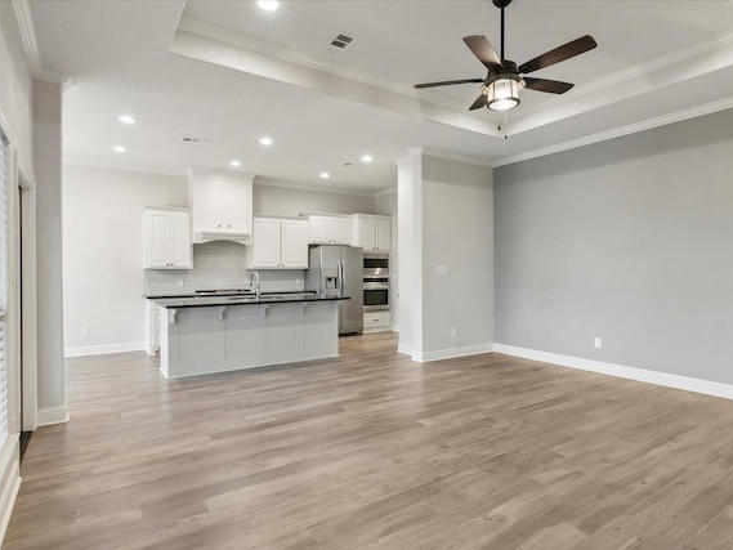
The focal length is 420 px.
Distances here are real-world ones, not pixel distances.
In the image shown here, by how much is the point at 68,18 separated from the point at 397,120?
116 inches

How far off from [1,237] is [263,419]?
7.20 feet

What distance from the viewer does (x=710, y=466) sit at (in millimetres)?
2619

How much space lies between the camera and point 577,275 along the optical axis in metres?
5.42

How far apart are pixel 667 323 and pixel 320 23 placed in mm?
4595

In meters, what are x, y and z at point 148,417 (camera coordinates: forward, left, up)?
(3.67, 1.87, -1.23)

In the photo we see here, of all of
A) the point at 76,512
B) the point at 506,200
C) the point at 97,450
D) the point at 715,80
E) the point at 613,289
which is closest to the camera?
the point at 76,512

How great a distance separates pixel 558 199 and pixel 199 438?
5095 mm

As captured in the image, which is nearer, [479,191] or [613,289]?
[613,289]

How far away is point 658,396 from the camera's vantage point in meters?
4.14

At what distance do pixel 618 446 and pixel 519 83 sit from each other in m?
2.71

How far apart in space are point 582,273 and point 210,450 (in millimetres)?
4725

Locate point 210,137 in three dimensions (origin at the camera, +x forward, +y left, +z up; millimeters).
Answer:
(5378, 1963, 1741)

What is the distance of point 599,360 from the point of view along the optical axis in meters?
5.15

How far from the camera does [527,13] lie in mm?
3121

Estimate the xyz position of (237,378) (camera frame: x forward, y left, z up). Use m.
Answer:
(4.97, 1.50, -1.20)

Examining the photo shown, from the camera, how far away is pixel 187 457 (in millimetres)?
2879

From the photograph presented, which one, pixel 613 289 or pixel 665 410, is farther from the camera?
pixel 613 289

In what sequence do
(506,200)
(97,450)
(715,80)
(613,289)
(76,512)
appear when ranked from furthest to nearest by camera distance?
(506,200)
(613,289)
(715,80)
(97,450)
(76,512)

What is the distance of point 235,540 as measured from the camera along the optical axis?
1.97m

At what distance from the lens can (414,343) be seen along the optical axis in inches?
235

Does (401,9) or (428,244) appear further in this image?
(428,244)

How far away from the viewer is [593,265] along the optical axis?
524cm
